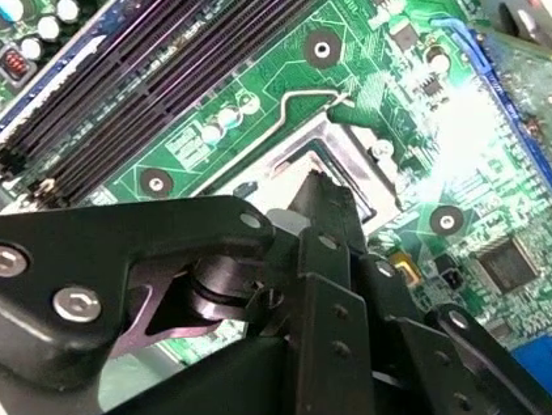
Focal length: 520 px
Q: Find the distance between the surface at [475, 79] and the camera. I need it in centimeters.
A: About 16.7 centimeters.
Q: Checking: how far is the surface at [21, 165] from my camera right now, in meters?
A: About 0.183 meters.
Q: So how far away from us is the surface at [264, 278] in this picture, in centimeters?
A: About 11.3 centimeters.
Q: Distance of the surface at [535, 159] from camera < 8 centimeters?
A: No.
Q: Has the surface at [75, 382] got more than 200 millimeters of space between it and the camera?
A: No.
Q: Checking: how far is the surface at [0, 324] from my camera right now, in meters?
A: About 0.067 meters.
